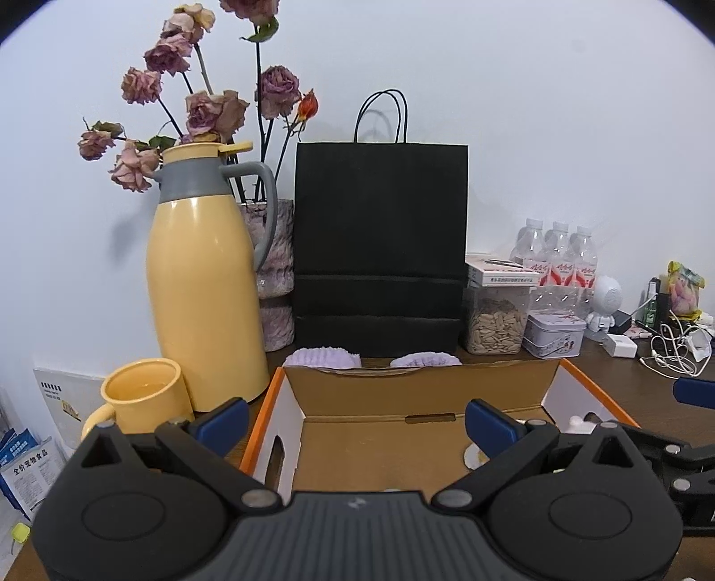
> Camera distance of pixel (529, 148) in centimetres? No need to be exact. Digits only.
50
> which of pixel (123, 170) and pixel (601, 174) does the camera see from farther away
pixel (601, 174)
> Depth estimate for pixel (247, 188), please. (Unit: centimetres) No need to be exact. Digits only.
53
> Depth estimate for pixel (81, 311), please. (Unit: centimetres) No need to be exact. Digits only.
62
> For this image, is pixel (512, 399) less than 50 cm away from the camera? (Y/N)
Y
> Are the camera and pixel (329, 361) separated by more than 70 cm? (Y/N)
N
